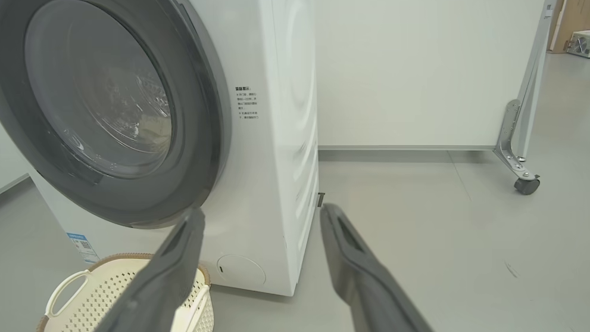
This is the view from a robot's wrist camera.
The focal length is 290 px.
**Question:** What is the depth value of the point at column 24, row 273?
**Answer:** From the lens, the point at column 24, row 273 is about 30.0in away.

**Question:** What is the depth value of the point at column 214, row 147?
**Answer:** From the lens, the point at column 214, row 147 is about 16.3in away.

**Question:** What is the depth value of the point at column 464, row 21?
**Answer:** From the lens, the point at column 464, row 21 is about 35.3in away.

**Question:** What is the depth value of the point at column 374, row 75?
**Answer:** From the lens, the point at column 374, row 75 is about 39.0in away.

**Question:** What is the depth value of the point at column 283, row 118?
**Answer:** From the lens, the point at column 283, row 118 is about 18.2in away.

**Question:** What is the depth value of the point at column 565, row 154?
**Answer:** From the lens, the point at column 565, row 154 is about 44.2in away.

